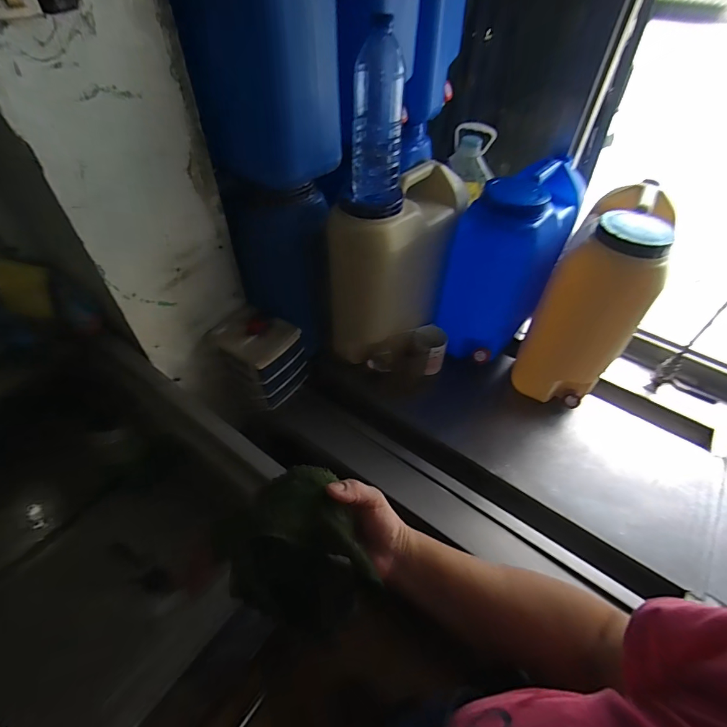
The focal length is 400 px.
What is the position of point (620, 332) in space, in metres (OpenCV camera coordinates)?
(0.494, -0.060, 0.775)

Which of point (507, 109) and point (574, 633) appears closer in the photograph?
point (574, 633)

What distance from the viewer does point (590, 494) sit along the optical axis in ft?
2.695

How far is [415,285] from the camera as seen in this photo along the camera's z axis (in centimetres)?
95.4

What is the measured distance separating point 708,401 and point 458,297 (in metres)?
0.642

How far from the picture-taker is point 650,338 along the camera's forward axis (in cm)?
110.4

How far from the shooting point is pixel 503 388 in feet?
3.245

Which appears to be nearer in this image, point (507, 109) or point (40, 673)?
point (40, 673)

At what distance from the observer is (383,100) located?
62.8 cm

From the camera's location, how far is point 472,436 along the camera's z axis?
959 millimetres

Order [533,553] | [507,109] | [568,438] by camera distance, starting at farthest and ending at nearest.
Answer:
[507,109] → [568,438] → [533,553]

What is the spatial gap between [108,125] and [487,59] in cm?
121.5

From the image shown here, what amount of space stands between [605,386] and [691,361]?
0.753 ft

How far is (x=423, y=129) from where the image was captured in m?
0.976

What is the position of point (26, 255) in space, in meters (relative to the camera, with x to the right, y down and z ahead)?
(-0.634, -0.203, 0.760)

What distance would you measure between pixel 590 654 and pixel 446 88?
109.4cm

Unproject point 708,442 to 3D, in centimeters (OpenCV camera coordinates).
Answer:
(82.4, 18.9, 96.4)

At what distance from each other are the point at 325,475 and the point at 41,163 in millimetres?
540

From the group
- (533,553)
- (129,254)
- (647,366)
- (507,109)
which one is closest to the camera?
(129,254)

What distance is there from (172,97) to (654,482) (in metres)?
1.114

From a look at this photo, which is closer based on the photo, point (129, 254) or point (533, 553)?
point (129, 254)

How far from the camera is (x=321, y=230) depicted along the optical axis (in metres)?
0.797

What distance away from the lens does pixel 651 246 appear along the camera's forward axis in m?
0.629
